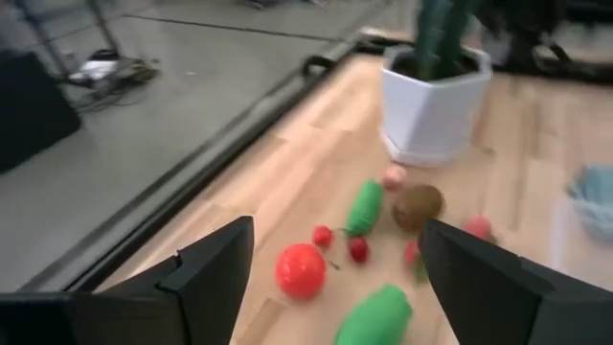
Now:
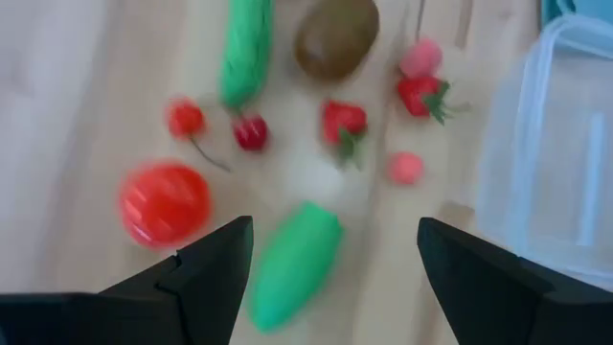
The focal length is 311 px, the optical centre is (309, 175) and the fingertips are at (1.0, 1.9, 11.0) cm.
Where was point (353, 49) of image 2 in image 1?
[427, 211]
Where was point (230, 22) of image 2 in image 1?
[358, 195]
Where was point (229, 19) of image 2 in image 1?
[358, 194]
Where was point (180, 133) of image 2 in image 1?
[317, 243]
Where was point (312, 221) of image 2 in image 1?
[385, 294]
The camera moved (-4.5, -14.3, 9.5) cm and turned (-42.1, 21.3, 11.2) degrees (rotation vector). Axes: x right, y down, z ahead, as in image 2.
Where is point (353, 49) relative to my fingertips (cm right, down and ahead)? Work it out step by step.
Match in image 1: (427, 211)
Lens distortion: small
Without the rotation = (427, 211) rotated by (42.1, -21.3, -11.2) degrees = (293, -59)
Disparity in y = -59 − 49 = -108 px
Pixels from centre = -59 − 175 = -234 px
Depth = (focal length × move down − pixels from centre × move ahead) / disparity = (311 × (-14.3) − (-234) × 9.5) / (-108) = (-4447.3 − (-2223)) / (-108) = -2224.3 / (-108) = 20.6 cm
Right of the camera = (x − centre x) × depth / focal length = (353 − 309) × 20.6 / 311 = 2.9 cm
Down from the camera = (y − centre y) × depth / focal length = (49 − 175) × 20.6 / 311 = -8.3 cm
From the fingertips = (right, down, depth) − fingertips = (2.9, -8.3, 20.6) − (1.0, 1.9, 11.0) = (1.9, -10.2, 9.6) cm
If I closed now, would that point be between the fingertips? no
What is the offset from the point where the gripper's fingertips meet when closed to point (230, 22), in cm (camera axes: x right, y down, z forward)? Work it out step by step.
Match in image 1: (358, 195)
Lens distortion: small
Without the rotation = (358, 195) rotated by (42.1, -21.3, -11.2) degrees = (208, -75)
Disparity in y = -75 − 22 = -97 px
Pixels from centre = -75 − 175 = -250 px
Depth = (focal length × move down − pixels from centre × move ahead) / disparity = (311 × (-14.3) − (-250) × 9.5) / (-97) = (-4447.3 − (-2375)) / (-97) = -2072.3 / (-97) = 21.4 cm
Right of the camera = (x − centre x) × depth / focal length = (230 − 309) × 21.4 / 311 = -5.4 cm
Down from the camera = (y − centre y) × depth / focal length = (22 − 175) × 21.4 / 311 = -10.5 cm
From the fingertips = (right, down, depth) − fingertips = (-5.4, -10.5, 21.4) − (1.0, 1.9, 11.0) = (-6.4, -12.4, 10.4) cm
If I closed now, would that point be between the fingertips? no
